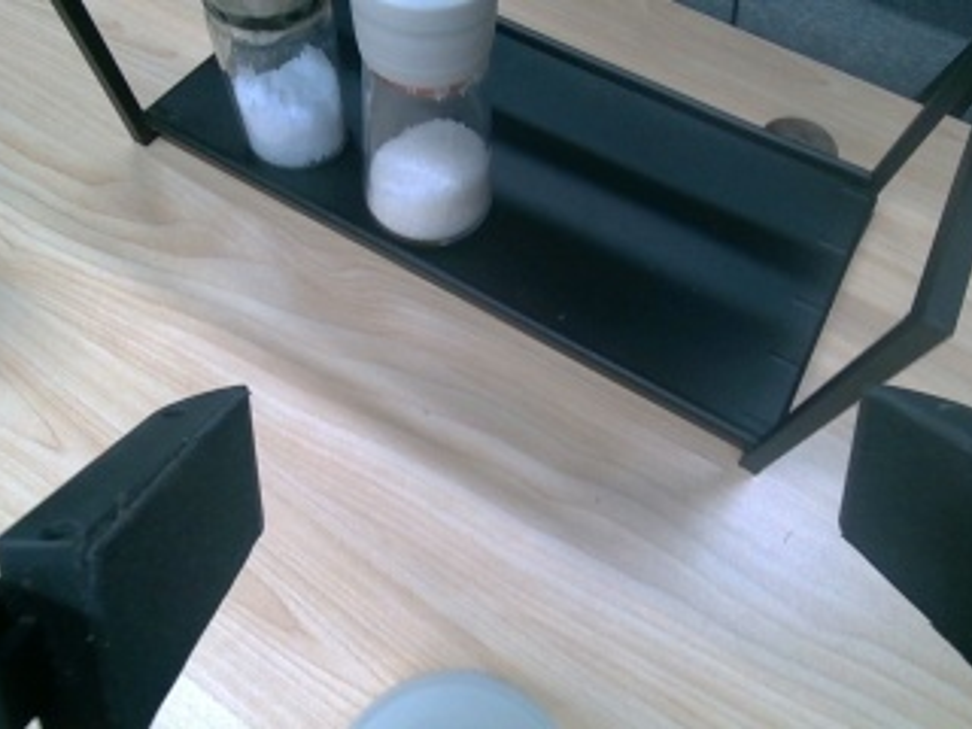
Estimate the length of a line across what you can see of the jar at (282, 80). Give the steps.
Actual span ≈ 5.8 cm
Opposite edges: (228, 86), (334, 75)
Apparent span = sqrt((334 - 228)^2 + (86 - 75)^2) = 107 px
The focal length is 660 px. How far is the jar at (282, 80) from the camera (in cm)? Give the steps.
Distance = focal length * actual span / apparent span = 660 * 5.8 / 107 = 35.8 cm
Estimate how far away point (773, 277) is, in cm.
39.5
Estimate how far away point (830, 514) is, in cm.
33.6
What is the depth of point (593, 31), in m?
0.51
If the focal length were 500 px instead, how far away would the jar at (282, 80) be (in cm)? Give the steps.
Distance = focal length * actual span / apparent span = 500 * 5.8 / 107 = 27.1 cm
